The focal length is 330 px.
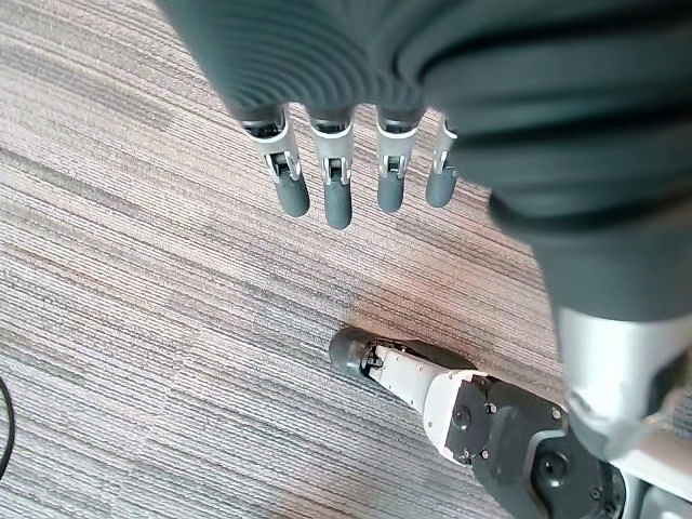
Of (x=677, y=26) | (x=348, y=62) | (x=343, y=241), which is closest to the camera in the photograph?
(x=677, y=26)

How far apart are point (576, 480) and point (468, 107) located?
0.174 m

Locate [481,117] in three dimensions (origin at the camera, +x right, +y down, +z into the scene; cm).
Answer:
(1.9, -2.3, 5.0)

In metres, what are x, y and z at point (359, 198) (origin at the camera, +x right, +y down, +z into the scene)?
(0.005, -0.097, 0.445)

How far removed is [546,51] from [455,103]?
0.049 feet

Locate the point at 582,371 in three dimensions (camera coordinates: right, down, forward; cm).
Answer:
(4.3, 1.9, 6.2)

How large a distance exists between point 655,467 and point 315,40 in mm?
183

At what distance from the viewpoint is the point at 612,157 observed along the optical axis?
0.043m

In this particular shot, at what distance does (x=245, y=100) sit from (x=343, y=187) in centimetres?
8.4

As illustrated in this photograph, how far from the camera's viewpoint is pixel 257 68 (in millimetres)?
64

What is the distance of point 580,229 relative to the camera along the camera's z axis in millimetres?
47

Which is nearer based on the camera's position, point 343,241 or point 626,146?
point 626,146

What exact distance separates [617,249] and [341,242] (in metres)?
0.394

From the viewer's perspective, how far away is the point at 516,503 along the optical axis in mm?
163

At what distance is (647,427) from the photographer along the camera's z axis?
0.209 feet

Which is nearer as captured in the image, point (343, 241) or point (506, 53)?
point (506, 53)

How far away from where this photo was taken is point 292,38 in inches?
2.17

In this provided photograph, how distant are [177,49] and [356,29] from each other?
51.1 cm

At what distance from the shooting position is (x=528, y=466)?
6.35 inches

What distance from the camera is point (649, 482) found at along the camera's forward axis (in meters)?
0.133

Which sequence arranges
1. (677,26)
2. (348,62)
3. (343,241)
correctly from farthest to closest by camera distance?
(343,241) > (348,62) > (677,26)

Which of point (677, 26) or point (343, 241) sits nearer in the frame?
point (677, 26)

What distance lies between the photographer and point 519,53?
0.041 metres
